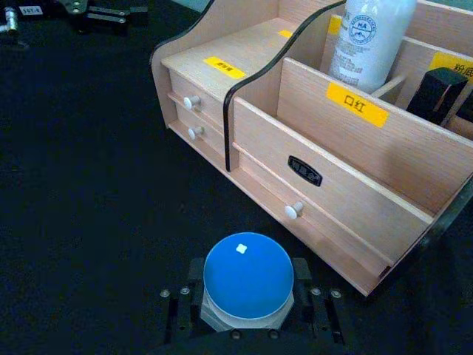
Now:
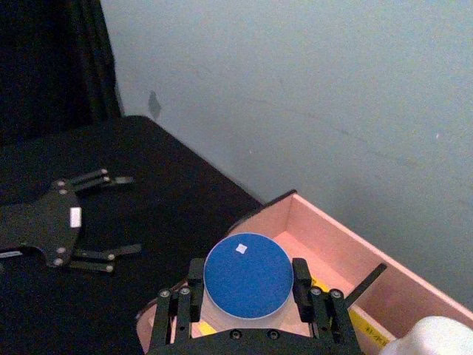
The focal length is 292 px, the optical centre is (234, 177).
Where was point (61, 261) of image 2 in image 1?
[79, 11]
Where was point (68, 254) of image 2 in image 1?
[83, 6]
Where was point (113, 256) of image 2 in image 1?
[123, 13]
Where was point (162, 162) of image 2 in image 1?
[158, 16]
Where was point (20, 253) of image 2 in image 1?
[41, 11]
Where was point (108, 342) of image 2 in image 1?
[128, 120]
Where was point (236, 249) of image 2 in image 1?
moved
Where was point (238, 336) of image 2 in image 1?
on the gripper
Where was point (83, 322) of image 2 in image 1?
[104, 110]
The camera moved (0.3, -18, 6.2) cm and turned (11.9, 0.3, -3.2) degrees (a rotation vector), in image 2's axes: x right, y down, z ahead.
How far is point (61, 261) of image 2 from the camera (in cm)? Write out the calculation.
Match in image 1: (79, 11)
Lens distortion: small
With the camera's turn undone = (79, 11) rotated by (-11.9, -0.3, 3.2) degrees = (98, 76)
Parallax in y = 76 - 261 = -185 px
Pixels from centre = 76 - 177 = -101 px
Depth = (focal length * move down - pixels from centre * move ahead) / parallax = (292 * (-18) - (-101) * 6.2) / (-185) = (-5256 - (-626.2)) / (-185) = -4629.8 / (-185) = 25.0 cm
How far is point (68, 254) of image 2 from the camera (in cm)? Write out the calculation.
Match in image 1: (83, 6)
Lens distortion: small
With the camera's turn undone = (83, 6) rotated by (-11.9, -0.3, 3.2) degrees = (103, 72)
Parallax in y = 72 - 254 = -182 px
Pixels from centre = 72 - 177 = -105 px
Depth = (focal length * move down - pixels from centre * move ahead) / parallax = (292 * (-18) - (-105) * 6.2) / (-182) = (-5256 - (-651)) / (-182) = -4605 / (-182) = 25.3 cm
